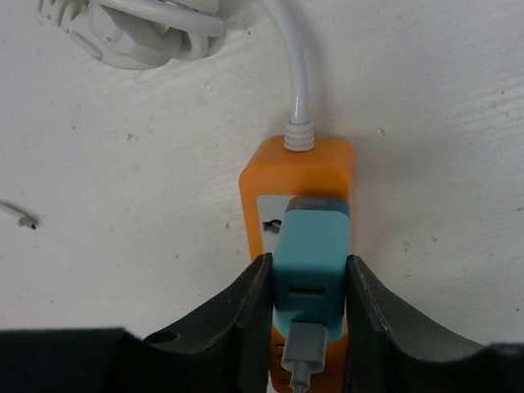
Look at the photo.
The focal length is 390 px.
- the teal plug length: 5 cm
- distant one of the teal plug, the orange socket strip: the orange socket strip
